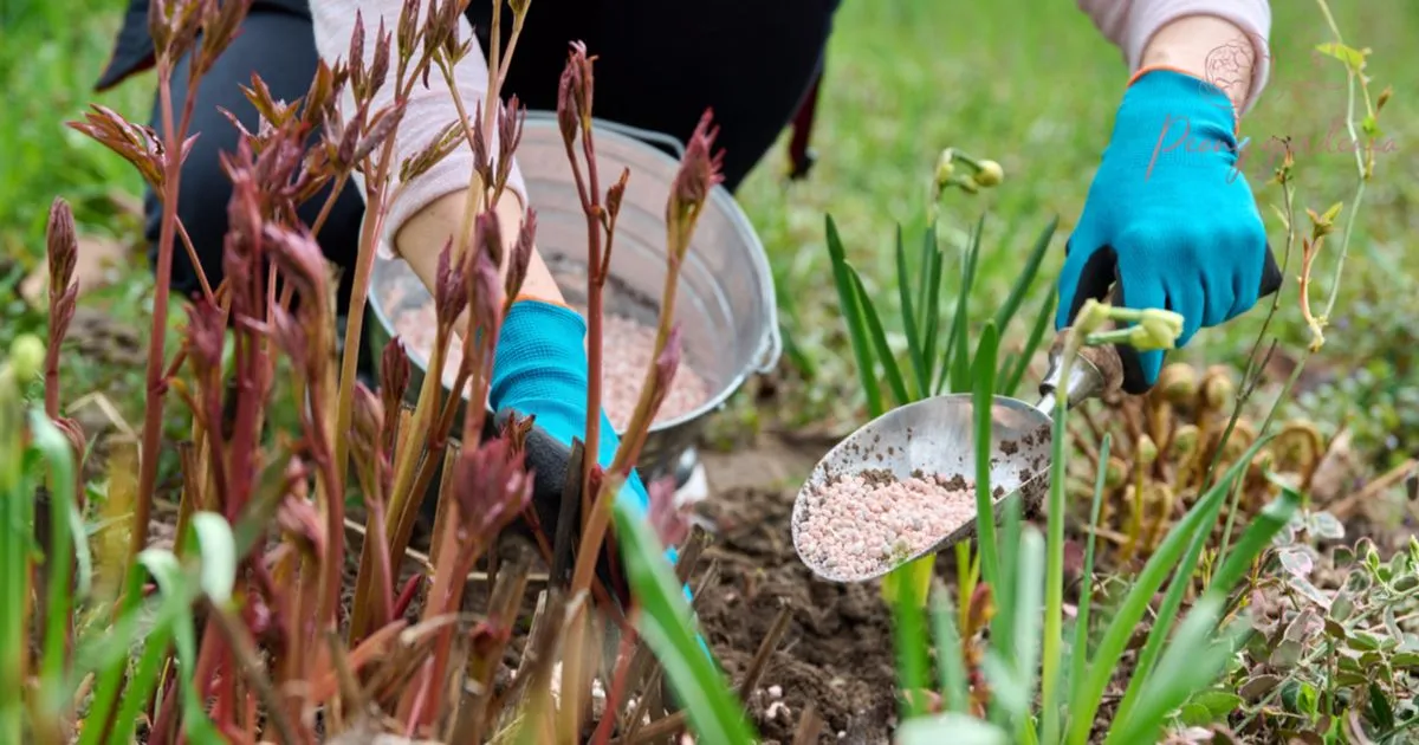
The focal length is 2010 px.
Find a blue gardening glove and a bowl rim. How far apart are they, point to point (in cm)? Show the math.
Blue gardening glove: pixel (554, 399), depth ~ 98.7 cm
Bowl rim: pixel (716, 198), depth ~ 133.9 cm
Offset across the image ~ 15.2 cm
Depth offset = 133.9 - 98.7 = 35.2 cm
Distance = sqrt(offset across the image**2 + depth offset**2) = sqrt(15.2**2 + 35.2**2) = 38.3 cm
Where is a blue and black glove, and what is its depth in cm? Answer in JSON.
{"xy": [1170, 218], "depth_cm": 105.5}
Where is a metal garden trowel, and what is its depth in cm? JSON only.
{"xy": [1010, 431], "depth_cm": 104.6}
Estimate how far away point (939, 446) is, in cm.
105.2
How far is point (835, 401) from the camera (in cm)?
151.1
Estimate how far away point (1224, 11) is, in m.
1.103
